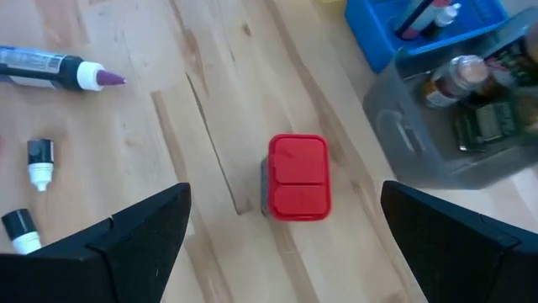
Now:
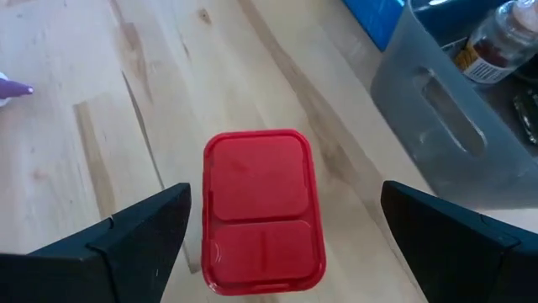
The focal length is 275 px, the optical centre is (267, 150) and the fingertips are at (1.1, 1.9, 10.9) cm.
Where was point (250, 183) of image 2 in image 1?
[295, 165]
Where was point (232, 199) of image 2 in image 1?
[285, 172]
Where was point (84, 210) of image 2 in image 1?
[165, 170]
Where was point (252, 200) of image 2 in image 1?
[296, 174]
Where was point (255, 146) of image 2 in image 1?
[299, 145]
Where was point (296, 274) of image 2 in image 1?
[317, 212]
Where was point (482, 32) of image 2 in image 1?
[441, 74]
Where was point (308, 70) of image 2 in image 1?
[320, 81]
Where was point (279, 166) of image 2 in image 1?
[311, 157]
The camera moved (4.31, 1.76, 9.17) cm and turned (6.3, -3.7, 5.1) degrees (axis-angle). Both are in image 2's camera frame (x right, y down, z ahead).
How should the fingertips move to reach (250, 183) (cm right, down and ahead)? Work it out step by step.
Match in image 1: (295, 165)
Lens distortion: small
With the camera's turn undone = (295, 165) rotated by (-6.3, 3.7, -5.1) degrees = (316, 192)
Disparity in x = 316 - 250 = 66 px
Pixels from centre = 316 - 267 = 49 px
Depth = (focal length * move right - pixels from centre * move ahead) / disparity = (275 * 4.31 - 49 * 9.17) / 66 = (1185.25 - 449.33) / 66 = 735.92 / 66 = 11.2 cm
Right of the camera = (x - centre x) * depth / focal length = (250 - 267) * 11.2 / 275 = -0.7 cm
Down from the camera = (y - centre y) * depth / focal length = (183 - 150) * 11.2 / 275 = 1.3 cm
From the fingertips = (right, down, depth) - fingertips = (-0.7, 1.3, 11.2) - (1.1, 1.9, 10.9) = (-1.8, -0.6, 0.3) cm
Between the fingers? yes
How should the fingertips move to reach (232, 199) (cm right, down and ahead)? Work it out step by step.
Match in image 1: (285, 172)
Lens distortion: small
With the camera's turn undone = (285, 172) rotated by (-6.3, 3.7, -5.1) degrees = (307, 201)
Disparity in x = 307 - 232 = 75 px
Pixels from centre = 307 - 267 = 40 px
Depth = (focal length * move right - pixels from centre * move ahead) / disparity = (275 * 4.31 - 40 * 9.17) / 75 = (1185.25 - 366.8) / 75 = 818.45 / 75 = 10.9 cm
Right of the camera = (x - centre x) * depth / focal length = (232 - 267) * 10.9 / 275 = -1.4 cm
Down from the camera = (y - centre y) * depth / focal length = (199 - 150) * 10.9 / 275 = 1.9 cm
From the fingertips = (right, down, depth) - fingertips = (-1.4, 1.9, 10.9) - (1.1, 1.9, 10.9) = (-2.5, 0.0, 0.0) cm
Between the fingers? maybe
